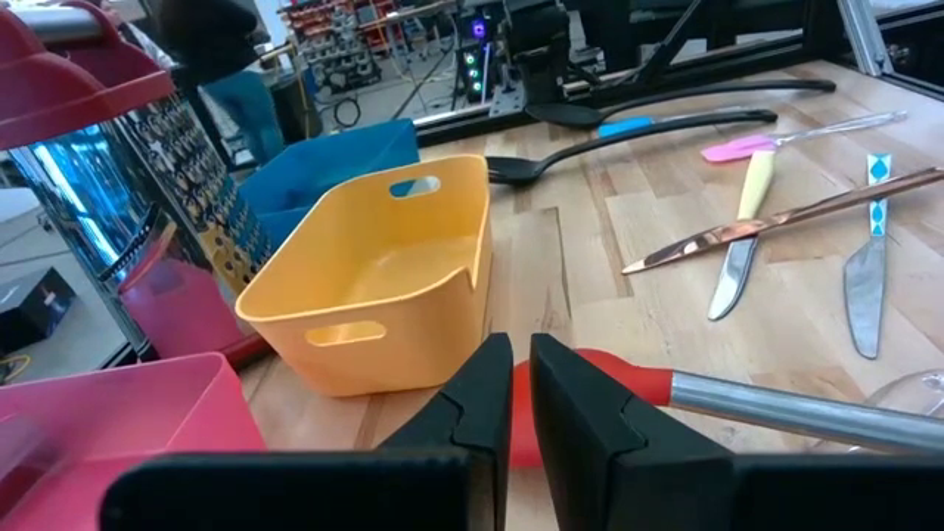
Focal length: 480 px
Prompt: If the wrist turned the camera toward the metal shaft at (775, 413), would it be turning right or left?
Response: right

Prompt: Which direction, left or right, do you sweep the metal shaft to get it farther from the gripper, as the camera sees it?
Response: right

